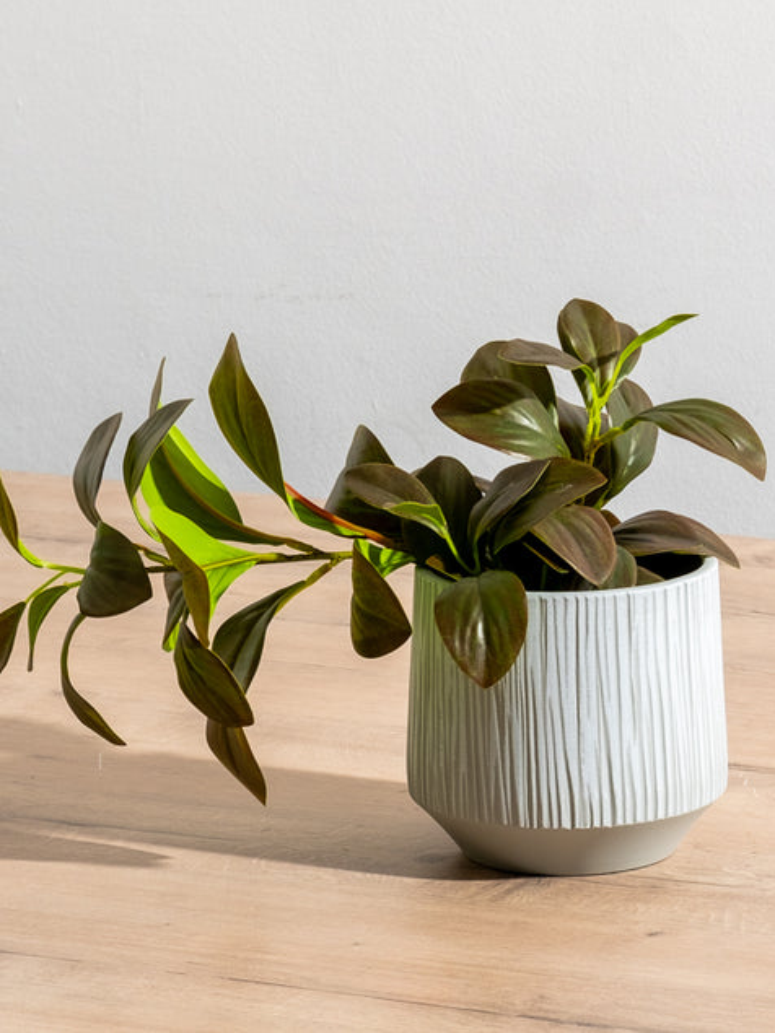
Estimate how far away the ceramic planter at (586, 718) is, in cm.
174.8
